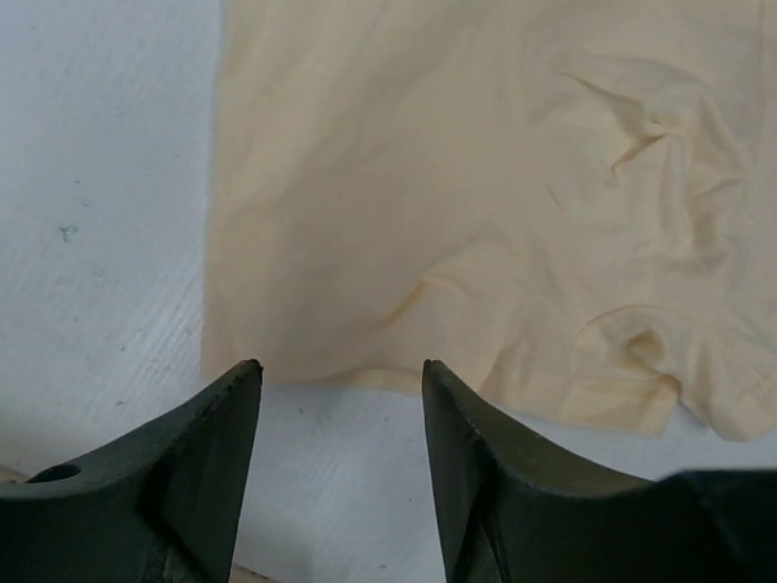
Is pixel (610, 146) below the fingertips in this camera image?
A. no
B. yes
A.
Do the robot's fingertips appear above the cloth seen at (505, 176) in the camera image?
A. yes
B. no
B.
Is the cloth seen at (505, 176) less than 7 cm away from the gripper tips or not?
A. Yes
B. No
B.
